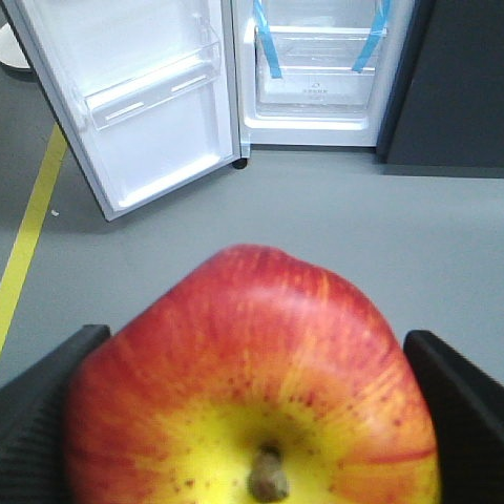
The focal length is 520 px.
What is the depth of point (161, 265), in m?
1.242
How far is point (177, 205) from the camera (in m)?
1.332
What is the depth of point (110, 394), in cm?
9.0
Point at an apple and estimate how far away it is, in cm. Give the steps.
Position in the image: (250, 389)
Opposite edges: (78, 374), (413, 374)
Apparent span = 413 − 78 = 335 px
Real span ≈ 6.1 cm
Distance from the camera = focal length × real span ÷ apparent span = 520 × 6.1 ÷ 335 = 9.5 cm
